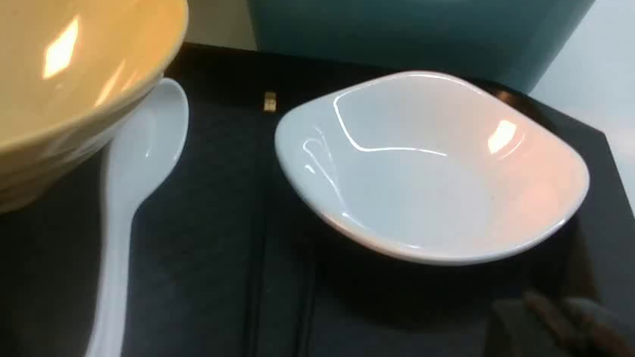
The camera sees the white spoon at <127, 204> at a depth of 31.6 centimeters.
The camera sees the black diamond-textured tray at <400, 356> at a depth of 27.2 centimeters.
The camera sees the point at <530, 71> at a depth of 40.8 centimeters.
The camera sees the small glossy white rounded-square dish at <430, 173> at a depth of 34.8 centimeters.
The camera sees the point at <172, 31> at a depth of 28.6 centimeters.
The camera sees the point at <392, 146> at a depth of 35.7 centimeters.
